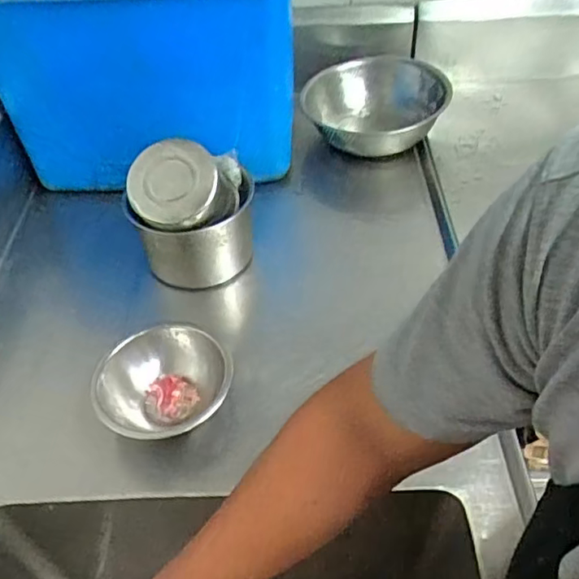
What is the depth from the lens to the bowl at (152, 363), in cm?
67.6
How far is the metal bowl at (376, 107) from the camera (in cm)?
105.3
